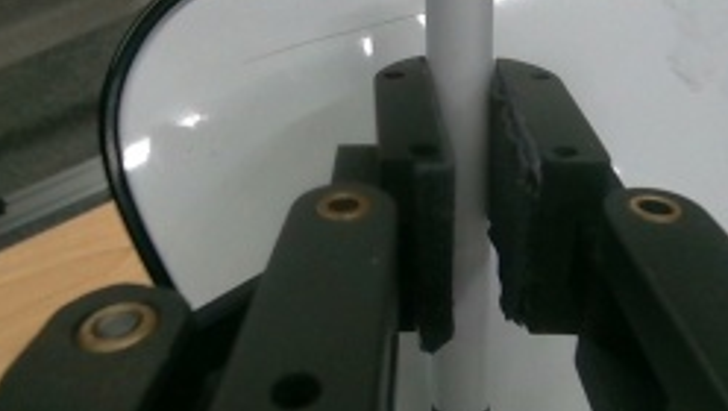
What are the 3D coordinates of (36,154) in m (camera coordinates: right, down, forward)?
(-0.614, -0.099, 1.254)

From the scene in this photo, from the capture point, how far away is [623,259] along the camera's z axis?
0.069 meters

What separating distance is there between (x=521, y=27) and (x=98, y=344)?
0.094 meters

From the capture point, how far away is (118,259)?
14.67 inches

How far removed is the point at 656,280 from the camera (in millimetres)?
63

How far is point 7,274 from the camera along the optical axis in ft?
1.234

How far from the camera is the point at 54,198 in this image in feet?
3.956

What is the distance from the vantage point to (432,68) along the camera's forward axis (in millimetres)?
101

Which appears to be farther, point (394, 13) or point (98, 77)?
point (98, 77)

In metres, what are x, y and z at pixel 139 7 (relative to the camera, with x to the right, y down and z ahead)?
(-0.498, -0.444, 1.449)

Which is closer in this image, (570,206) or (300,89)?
(570,206)

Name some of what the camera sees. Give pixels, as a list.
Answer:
- marker (462, 159)

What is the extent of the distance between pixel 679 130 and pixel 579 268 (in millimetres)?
66

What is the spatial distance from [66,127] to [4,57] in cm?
26.1

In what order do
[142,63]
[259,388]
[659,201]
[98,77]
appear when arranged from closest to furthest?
[259,388], [659,201], [142,63], [98,77]

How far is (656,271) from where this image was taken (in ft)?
0.210

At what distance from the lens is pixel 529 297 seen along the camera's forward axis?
85mm

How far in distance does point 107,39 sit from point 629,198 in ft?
4.898
